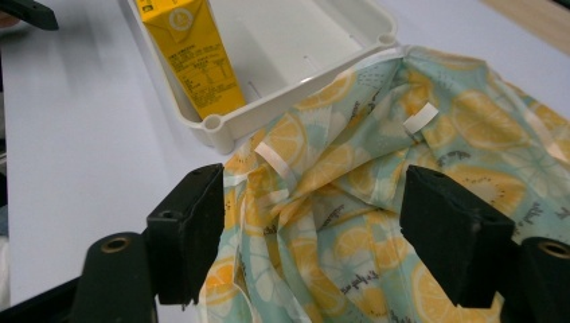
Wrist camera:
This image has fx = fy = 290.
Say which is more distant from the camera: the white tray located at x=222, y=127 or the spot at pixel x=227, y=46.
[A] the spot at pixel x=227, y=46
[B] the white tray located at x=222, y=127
A
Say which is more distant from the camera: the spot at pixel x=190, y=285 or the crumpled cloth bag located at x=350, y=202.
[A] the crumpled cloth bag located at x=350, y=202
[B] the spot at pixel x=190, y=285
A
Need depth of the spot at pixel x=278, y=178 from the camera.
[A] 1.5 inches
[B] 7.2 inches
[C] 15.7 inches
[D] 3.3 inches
B
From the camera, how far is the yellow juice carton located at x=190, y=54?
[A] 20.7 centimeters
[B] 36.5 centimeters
A
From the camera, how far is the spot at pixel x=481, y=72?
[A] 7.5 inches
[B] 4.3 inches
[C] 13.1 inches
A
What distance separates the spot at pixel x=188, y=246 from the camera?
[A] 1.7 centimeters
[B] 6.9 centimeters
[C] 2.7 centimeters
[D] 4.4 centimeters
B
